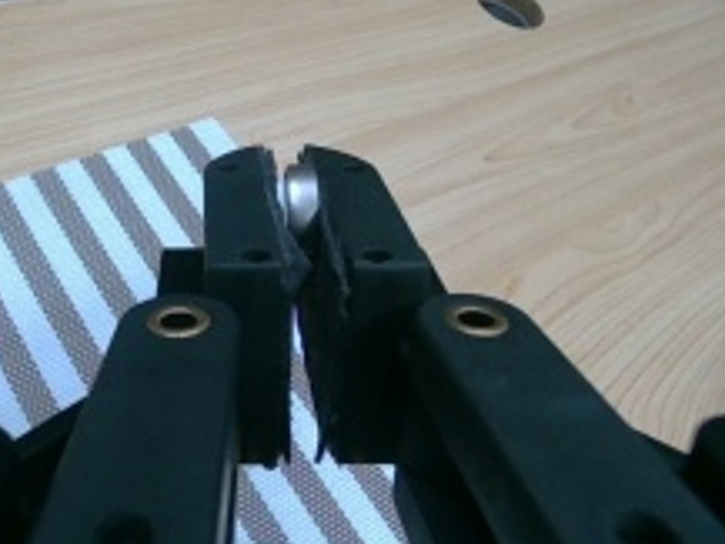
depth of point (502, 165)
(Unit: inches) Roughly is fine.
15 in.
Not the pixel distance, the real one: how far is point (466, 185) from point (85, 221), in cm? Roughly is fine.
19 cm.
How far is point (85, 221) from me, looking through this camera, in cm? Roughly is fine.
28 cm.
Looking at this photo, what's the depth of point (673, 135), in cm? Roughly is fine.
47 cm.
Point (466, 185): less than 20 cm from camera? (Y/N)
N.
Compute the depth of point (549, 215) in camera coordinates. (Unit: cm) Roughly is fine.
38 cm.
